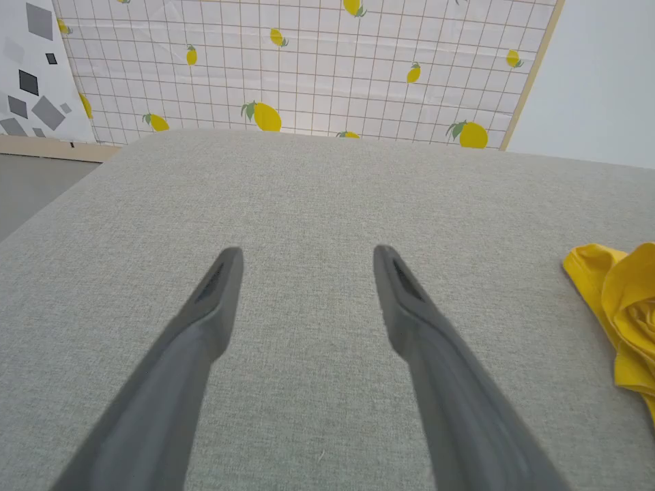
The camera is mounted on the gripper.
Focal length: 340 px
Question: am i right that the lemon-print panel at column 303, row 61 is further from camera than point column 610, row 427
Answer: Yes

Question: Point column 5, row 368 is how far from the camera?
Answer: Its depth is about 17.5 cm.

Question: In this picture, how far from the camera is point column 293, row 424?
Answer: The depth is 17.4 cm.

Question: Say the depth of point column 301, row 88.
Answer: Looks like 88.1 cm.

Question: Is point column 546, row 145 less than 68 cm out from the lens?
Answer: No

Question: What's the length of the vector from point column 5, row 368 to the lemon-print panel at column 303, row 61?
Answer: approx 87.1 cm

